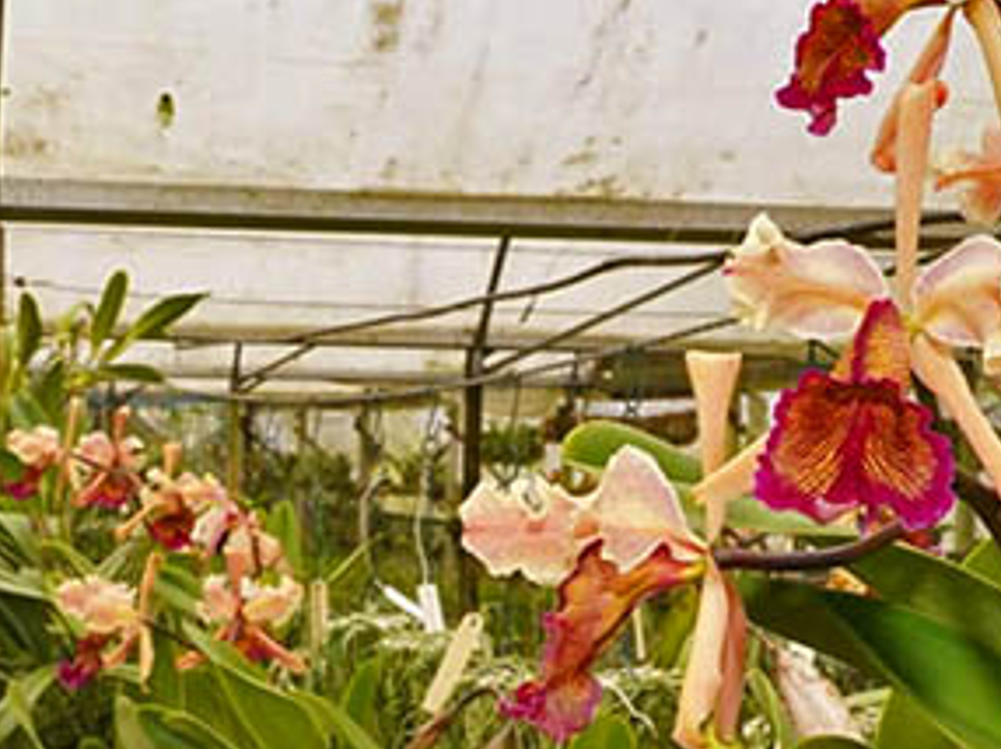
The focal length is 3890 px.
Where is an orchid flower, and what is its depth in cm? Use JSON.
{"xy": [894, 355], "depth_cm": 130.5}
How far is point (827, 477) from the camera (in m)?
1.29
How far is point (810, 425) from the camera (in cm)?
129.6
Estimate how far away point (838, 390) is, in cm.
129.5
